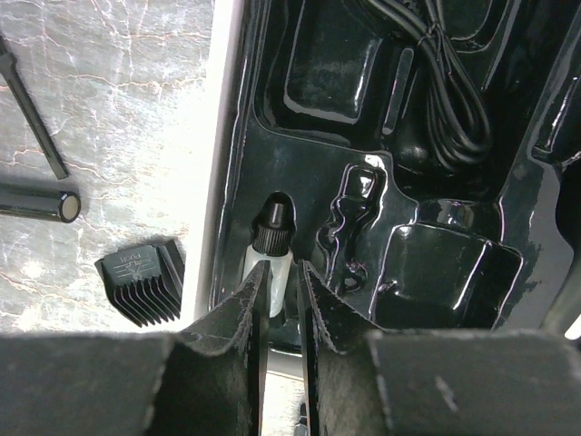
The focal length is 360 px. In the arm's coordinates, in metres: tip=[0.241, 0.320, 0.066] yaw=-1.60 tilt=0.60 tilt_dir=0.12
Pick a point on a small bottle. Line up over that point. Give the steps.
Small bottle: at (270, 244)
Spot straight below the gripper: (284, 267)
Error right in the picture ~ -0.005 m
Error up in the picture ~ 0.010 m
Picture right, in the arm's axes = (cos(yaw), sin(yaw)) = (cos(-1.60), sin(-1.60)) = (-0.029, -1.000)
Picture up, in the arm's axes = (-sin(yaw), cos(yaw)) = (1.000, -0.029)
Move = error right * picture right + error up * picture up = -0.005 * (-0.029, -1.000) + 0.010 * (1.000, -0.029) = (0.010, 0.005) m
Goal = tip + move = (0.241, 0.320) + (0.010, 0.005) = (0.251, 0.325) m
Distance to move = sqrt(0.010**2 + 0.005**2) = 0.011 m
Already lined up (within 0.02 m)? 0.011 < 0.02, so yes
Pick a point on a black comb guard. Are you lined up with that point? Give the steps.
Black comb guard: at (142, 277)
Spot straight below the gripper: (284, 267)
Error right in the picture ~ -0.089 m
Error up in the picture ~ -0.028 m
Picture right, in the arm's axes = (cos(yaw), sin(yaw)) = (cos(-1.60), sin(-1.60)) = (-0.029, -1.000)
Picture up, in the arm's axes = (-sin(yaw), cos(yaw)) = (1.000, -0.029)
Move = error right * picture right + error up * picture up = -0.089 * (-0.029, -1.000) + (-0.028) * (1.000, -0.029) = (-0.025, 0.090) m
Goal = tip + move = (0.241, 0.320) + (-0.025, 0.090) = (0.216, 0.410) m
Distance to move = sqrt((-0.025)**2 + 0.090**2) = 0.093 m
Lined up (within 0.02 m)? 0.093 >= 0.02, so no
